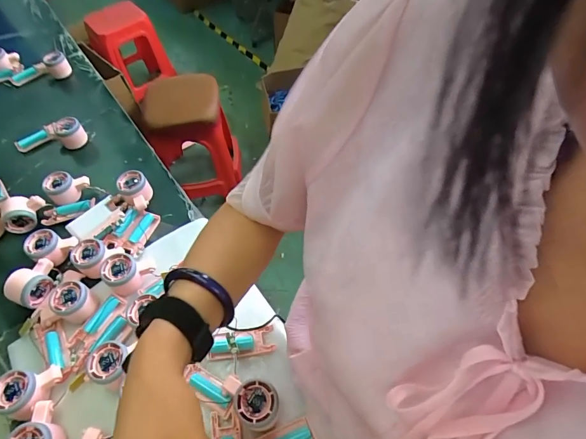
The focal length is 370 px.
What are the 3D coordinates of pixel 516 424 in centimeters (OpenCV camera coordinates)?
(11.8, 10.9, 20.6)

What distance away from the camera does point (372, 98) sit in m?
0.24

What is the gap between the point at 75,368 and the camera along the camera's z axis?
1.720ft

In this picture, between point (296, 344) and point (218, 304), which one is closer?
point (218, 304)

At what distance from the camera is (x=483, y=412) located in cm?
21.8

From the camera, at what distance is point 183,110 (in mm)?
1331

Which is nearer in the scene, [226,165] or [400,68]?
[400,68]

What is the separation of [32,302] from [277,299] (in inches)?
16.70

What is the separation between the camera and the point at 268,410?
18.13 inches

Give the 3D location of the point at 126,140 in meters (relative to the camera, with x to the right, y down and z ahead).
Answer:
(-0.389, -0.184, 0.818)

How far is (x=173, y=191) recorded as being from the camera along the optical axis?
0.74 metres

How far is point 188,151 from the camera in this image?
1.75 meters

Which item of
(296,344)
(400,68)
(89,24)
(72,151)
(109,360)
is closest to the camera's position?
(400,68)

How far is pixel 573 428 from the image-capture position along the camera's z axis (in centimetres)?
18.9

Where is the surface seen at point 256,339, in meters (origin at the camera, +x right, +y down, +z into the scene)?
(-0.056, 0.182, 0.552)

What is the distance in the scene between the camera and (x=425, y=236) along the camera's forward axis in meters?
0.23

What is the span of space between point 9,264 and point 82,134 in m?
0.33

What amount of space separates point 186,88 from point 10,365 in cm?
100.1

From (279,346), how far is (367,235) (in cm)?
35.4

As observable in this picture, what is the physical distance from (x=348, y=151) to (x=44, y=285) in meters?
0.59

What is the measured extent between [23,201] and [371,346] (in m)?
0.73

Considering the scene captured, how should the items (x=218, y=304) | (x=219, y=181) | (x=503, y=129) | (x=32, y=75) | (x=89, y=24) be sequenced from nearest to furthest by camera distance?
1. (x=503, y=129)
2. (x=218, y=304)
3. (x=32, y=75)
4. (x=219, y=181)
5. (x=89, y=24)

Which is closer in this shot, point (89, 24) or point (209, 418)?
point (209, 418)
